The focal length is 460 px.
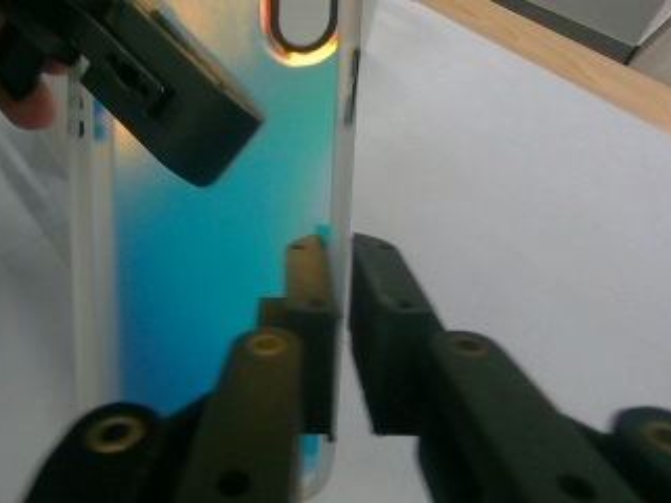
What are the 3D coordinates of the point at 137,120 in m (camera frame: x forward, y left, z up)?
(0.105, 0.047, 0.031)

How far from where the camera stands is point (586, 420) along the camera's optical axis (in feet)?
0.76

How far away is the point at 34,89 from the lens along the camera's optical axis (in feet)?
0.45

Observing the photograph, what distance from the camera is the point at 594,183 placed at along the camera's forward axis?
32.6 centimetres

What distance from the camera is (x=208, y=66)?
0.358 feet

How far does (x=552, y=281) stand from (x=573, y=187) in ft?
0.28

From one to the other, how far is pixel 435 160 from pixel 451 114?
55 mm

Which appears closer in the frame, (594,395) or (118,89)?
(118,89)

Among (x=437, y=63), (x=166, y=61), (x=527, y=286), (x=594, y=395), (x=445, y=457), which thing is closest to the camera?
(x=445, y=457)

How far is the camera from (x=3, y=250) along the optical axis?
0.26 meters

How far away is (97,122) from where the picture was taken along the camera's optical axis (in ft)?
0.35

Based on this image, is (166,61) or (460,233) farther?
(460,233)

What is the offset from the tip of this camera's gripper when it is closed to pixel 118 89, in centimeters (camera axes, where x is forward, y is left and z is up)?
(-1.1, 4.9, 4.4)

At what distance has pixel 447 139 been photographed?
1.118 ft

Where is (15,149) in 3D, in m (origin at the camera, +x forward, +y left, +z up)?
(0.299, 0.224, 0.072)

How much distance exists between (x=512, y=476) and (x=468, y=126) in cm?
33.5

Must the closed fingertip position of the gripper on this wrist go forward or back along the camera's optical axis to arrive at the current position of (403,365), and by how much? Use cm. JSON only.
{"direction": "back", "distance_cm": 3.8}

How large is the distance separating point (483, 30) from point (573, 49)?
3.41 inches

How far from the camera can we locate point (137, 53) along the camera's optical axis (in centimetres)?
10.1

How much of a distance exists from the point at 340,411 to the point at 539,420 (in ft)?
0.58

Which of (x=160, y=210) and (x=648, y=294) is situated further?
(x=648, y=294)

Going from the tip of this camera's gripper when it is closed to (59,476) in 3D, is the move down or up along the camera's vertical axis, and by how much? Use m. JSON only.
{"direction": "down", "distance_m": 0.018}

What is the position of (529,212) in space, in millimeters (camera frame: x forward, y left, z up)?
(307, -125, 25)

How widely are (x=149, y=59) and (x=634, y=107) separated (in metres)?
0.44

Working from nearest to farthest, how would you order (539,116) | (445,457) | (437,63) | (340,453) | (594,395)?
1. (445,457)
2. (340,453)
3. (594,395)
4. (539,116)
5. (437,63)

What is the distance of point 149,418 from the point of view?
0.06m

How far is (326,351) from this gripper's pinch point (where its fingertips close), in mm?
39
